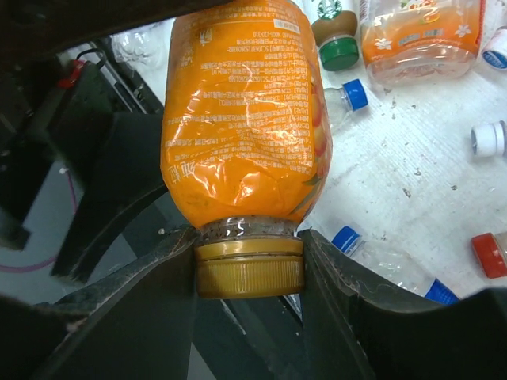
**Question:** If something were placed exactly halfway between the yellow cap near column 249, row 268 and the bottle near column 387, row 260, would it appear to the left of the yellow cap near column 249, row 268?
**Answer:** no

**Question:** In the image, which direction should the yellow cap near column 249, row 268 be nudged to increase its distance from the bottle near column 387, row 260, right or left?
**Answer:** left

